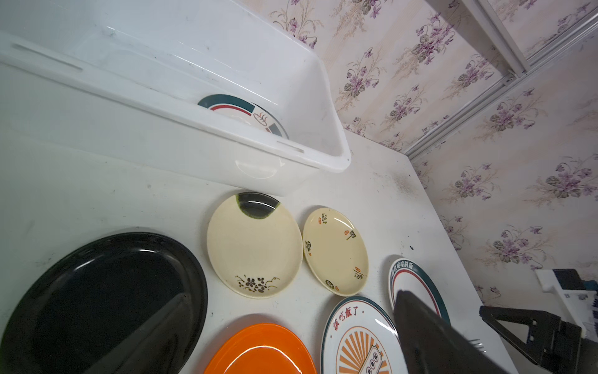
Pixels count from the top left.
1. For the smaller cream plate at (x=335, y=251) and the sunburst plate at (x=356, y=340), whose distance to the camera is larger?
smaller cream plate
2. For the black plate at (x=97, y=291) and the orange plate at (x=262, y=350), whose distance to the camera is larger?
orange plate
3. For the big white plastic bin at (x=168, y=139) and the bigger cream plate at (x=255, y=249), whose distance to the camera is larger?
bigger cream plate
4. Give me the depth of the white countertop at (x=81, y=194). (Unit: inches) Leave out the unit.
9.6
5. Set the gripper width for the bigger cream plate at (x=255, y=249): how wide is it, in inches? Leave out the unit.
5.7
